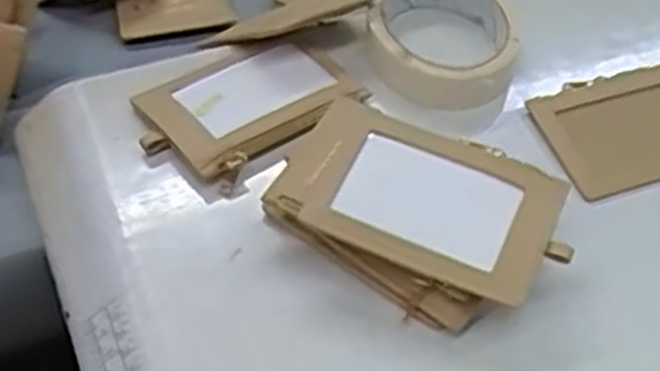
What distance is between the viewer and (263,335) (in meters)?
0.400

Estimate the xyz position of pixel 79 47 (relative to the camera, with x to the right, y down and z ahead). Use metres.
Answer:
(-0.161, -0.090, 0.593)

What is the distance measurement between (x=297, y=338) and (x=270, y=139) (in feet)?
0.386

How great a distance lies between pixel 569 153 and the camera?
47.4cm

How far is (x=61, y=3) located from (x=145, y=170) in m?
0.200

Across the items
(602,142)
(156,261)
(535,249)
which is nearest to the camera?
(535,249)

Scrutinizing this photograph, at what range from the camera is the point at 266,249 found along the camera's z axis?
0.432 meters

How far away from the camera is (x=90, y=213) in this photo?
46.7 cm

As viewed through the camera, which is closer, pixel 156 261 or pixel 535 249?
pixel 535 249

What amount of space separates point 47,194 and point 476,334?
0.241 m

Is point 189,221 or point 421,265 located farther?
point 189,221

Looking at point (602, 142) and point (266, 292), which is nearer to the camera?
point (266, 292)

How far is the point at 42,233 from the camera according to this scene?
481mm

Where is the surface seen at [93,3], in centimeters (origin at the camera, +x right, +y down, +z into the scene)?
(-15.5, -12.1, 60.5)

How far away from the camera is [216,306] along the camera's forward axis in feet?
1.350

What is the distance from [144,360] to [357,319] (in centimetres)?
9.7

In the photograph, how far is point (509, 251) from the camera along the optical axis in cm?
38.8

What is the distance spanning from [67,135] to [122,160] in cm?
4.0

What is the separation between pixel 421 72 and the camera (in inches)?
19.47

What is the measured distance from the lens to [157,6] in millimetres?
602

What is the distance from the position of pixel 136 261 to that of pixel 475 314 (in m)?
0.166

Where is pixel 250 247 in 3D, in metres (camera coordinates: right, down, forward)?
(-0.038, 0.030, 0.432)

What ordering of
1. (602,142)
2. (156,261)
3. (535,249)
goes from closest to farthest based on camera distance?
(535,249), (156,261), (602,142)
